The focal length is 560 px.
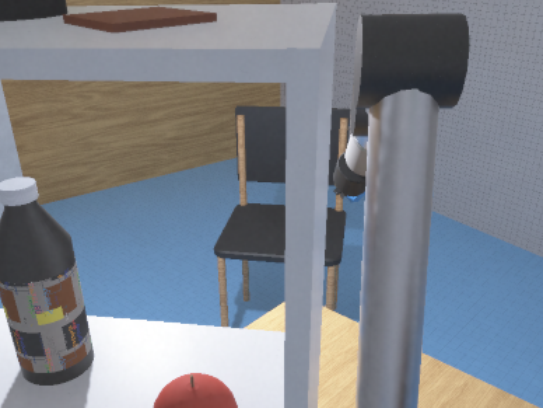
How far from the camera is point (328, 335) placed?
1083 mm

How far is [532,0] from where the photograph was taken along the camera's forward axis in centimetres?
254.2

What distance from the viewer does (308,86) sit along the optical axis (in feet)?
0.816

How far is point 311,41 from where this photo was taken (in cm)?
26.0

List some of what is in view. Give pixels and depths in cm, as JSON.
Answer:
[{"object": "tile", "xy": [139, 18], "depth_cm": 31.9}, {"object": "bottle", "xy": [39, 288], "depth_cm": 45.3}]

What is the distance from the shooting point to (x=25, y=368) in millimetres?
489

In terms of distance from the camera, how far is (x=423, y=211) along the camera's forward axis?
498mm
